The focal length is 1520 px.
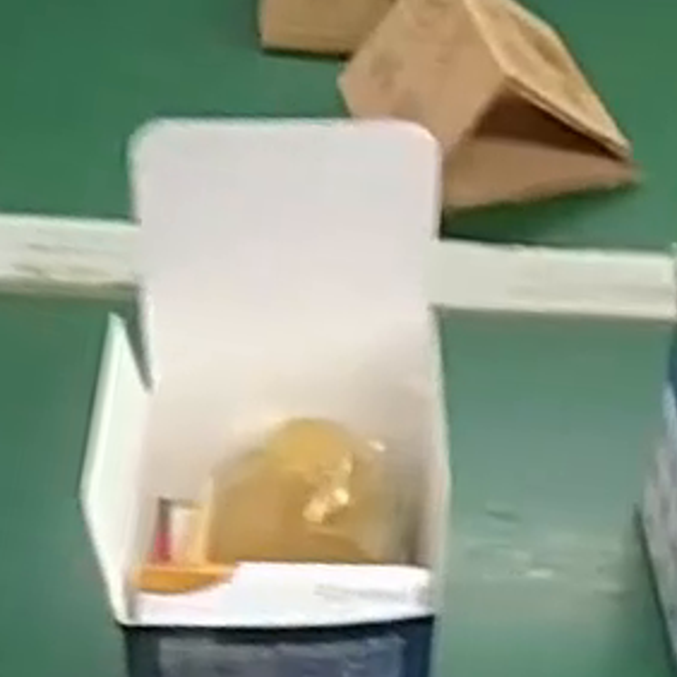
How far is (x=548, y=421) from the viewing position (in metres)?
0.744

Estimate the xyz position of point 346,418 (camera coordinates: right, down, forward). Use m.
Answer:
(0.003, 0.023, 0.434)

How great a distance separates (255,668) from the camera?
0.411 meters

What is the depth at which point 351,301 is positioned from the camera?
0.416 meters

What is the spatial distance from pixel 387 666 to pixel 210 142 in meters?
0.146

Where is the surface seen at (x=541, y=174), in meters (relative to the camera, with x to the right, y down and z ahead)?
(0.088, -0.072, 0.653)

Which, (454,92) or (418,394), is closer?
(418,394)

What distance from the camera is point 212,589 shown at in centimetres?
39.8

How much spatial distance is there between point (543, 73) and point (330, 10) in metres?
0.130

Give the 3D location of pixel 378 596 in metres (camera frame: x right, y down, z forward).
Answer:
(0.011, 0.067, 0.399)

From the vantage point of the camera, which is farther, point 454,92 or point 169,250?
point 454,92

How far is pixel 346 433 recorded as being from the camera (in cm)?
43.1

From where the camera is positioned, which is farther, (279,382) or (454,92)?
(454,92)

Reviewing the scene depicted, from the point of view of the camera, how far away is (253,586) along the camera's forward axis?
0.399 meters

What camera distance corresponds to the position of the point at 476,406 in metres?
0.742

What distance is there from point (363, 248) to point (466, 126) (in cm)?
23.1

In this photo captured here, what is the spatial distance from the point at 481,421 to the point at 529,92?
185 mm

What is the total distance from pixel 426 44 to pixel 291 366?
28.2 centimetres

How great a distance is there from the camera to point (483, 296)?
601mm

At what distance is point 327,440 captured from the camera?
42.9 cm

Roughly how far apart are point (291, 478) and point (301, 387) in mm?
26
